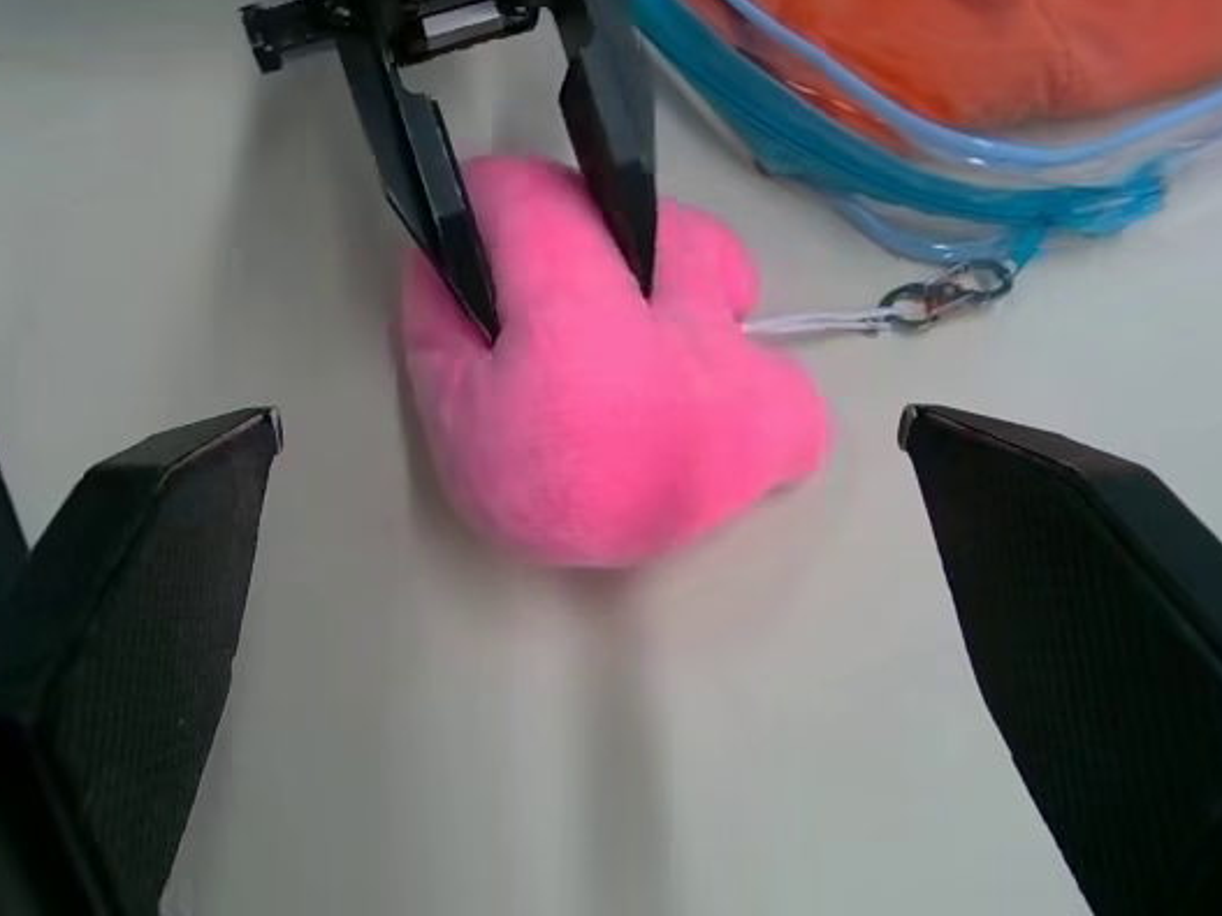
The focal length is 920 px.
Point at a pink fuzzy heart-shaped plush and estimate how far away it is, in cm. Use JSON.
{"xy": [624, 418], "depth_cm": 16.8}
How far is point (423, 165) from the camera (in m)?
0.181
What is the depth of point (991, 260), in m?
0.243
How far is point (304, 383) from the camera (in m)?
0.224
